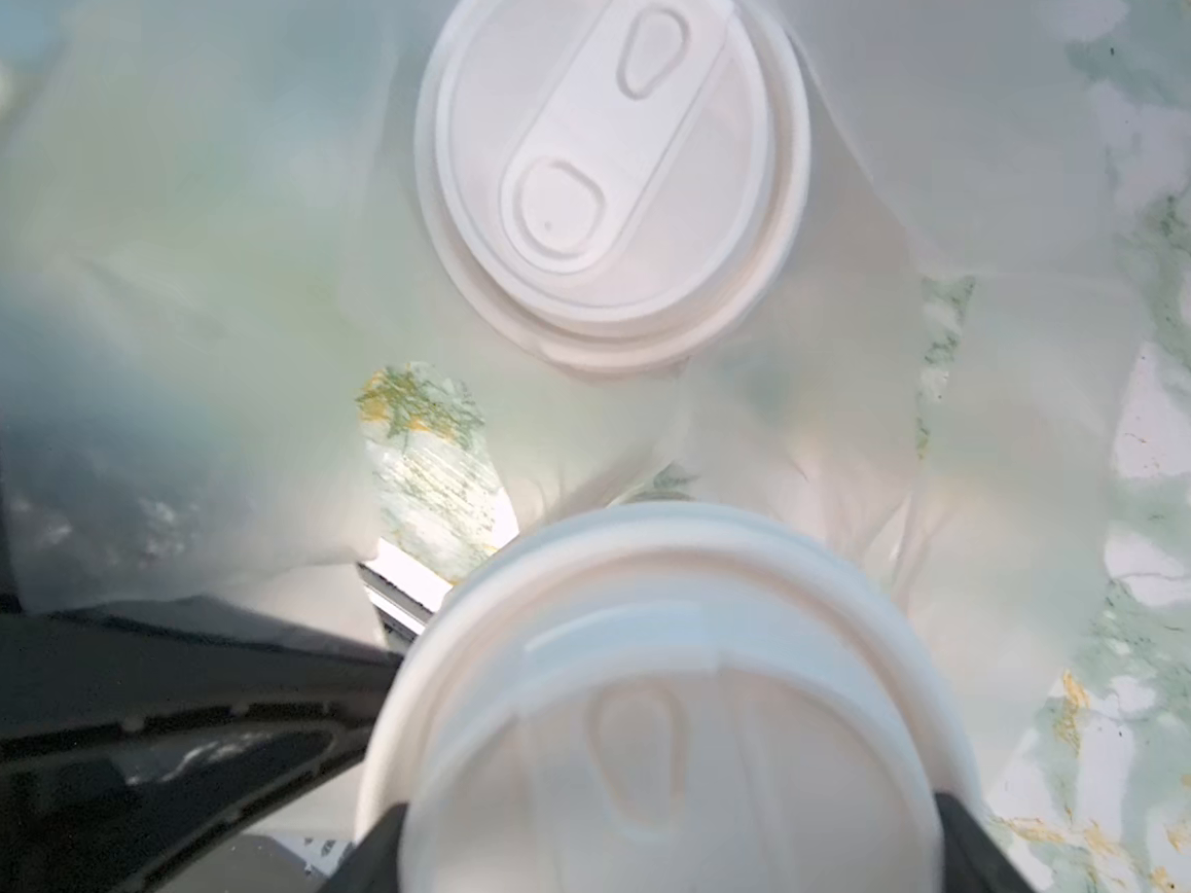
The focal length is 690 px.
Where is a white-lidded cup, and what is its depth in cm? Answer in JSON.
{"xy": [668, 742], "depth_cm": 8.2}
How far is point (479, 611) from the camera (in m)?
0.093
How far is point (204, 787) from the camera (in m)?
0.121
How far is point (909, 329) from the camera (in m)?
0.316
